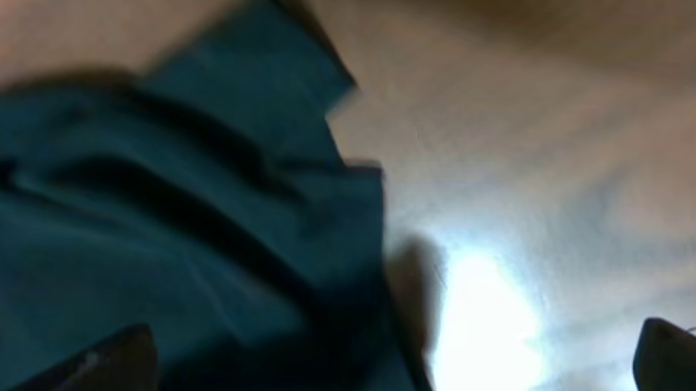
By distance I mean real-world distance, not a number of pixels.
(1) Any idea how far the spot at [187, 80] is from the spot at [692, 247]? Tell me briefly.
Solution: 20.7 centimetres or so.
(2) Any idea how far the spot at [695, 131] is from the spot at [553, 158]? Tell me briefly.
Solution: 4.9 centimetres or so.
(3) Any idea how far the spot at [615, 271] is from the spot at [686, 322]? Tell me briefly.
Solution: 3.3 centimetres or so.
